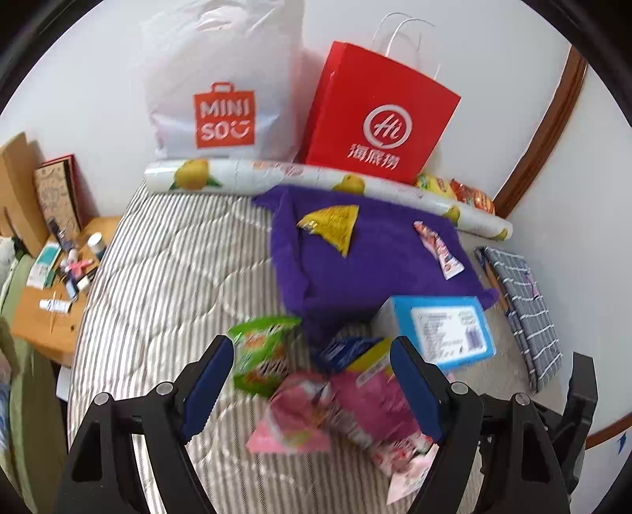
> Give the depth of the spot at pixel (162, 394) relative to the camera.
65 mm
> From this vantage point, how far off is the spot at pixel (242, 431)?
181 mm
> Given the spot at pixel (331, 282) and the spot at pixel (134, 158), return the one closer to the camera.
the spot at pixel (331, 282)
